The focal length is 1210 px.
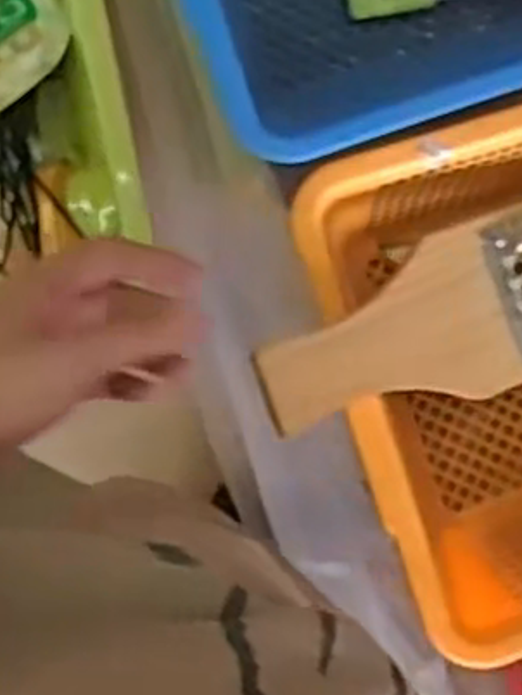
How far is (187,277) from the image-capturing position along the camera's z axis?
547 millimetres

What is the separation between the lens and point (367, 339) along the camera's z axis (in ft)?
2.123

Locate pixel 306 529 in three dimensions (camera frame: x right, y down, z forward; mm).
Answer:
(44, 175, 1185)

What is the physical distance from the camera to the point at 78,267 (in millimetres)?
523

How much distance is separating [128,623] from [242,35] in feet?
1.584

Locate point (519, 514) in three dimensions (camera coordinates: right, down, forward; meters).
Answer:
(0.169, 0.109, 0.803)

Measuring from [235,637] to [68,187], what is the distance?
79.8 centimetres

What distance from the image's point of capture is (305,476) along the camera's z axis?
116.4 cm

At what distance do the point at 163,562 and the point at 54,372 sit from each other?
3.45 inches

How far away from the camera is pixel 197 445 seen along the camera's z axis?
147.6 cm

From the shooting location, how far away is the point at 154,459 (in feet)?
4.855

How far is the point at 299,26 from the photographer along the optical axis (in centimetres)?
78.7

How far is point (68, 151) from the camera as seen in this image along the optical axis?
44.90 inches

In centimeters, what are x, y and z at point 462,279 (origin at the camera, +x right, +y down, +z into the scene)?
(11.3, -3.8, 67.5)

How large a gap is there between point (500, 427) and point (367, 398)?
182 mm

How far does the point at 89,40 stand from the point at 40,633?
2.129ft

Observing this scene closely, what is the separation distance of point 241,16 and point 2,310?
1.235ft

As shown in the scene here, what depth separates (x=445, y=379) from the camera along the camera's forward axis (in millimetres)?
676
